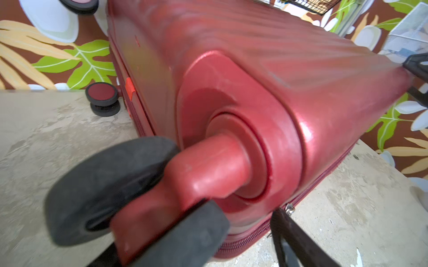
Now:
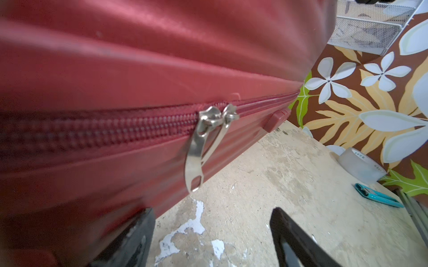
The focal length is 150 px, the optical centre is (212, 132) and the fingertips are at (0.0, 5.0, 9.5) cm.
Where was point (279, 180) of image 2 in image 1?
[337, 201]
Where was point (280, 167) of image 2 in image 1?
[341, 191]
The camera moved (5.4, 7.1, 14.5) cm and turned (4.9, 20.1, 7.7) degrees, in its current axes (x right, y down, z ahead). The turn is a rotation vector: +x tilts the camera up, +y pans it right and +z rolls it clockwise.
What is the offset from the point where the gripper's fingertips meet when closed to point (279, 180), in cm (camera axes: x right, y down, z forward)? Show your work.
Match in image 1: (337, 201)
Lens distortion: small, but non-square pixels can throw off triangulation
Depth ≈ 27.2 cm
Right of the camera ≈ 12.1 cm
Down from the camera ≈ 8.2 cm
From the fingertips = (right, down, depth) - fingertips = (12.1, 8.2, 27.2) - (0.0, 5.0, 9.5) = (12.1, 3.2, 17.7) cm
Is that point where the fingertips would close? no
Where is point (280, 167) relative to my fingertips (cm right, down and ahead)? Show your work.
Match in image 1: (341, 191)
Lens distortion: small, but non-square pixels can throw off triangulation
Depth ≈ 30.4 cm
Right of the camera ≈ 13.6 cm
Down from the camera ≈ 6.8 cm
From the fingertips = (right, down, depth) - fingertips = (13.6, 6.8, 30.4) - (0.0, 5.0, 9.5) = (13.6, 1.8, 20.9) cm
Is that point where the fingertips would close? no
